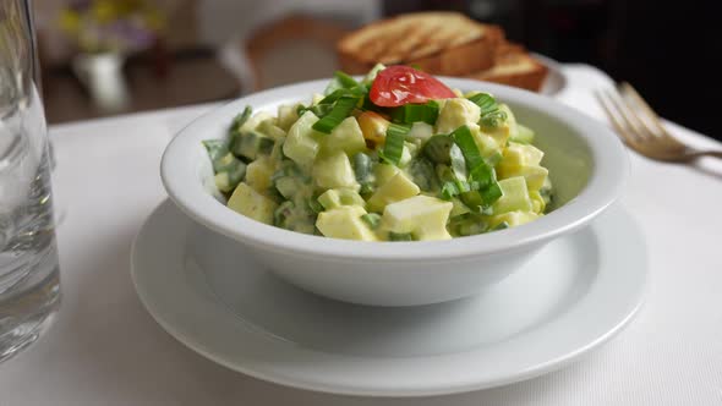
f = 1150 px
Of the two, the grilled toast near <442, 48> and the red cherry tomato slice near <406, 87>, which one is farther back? The grilled toast
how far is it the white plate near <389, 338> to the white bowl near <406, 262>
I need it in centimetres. 4.1 centimeters
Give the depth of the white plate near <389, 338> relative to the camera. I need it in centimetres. 37.9 centimeters
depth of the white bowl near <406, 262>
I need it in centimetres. 34.9 centimeters
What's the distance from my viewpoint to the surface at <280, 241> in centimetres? 35.5 centimeters
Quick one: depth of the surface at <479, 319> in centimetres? 38.8 centimeters
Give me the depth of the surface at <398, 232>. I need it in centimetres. 37.5 centimeters
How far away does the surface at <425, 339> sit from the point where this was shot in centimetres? 37.9 centimeters
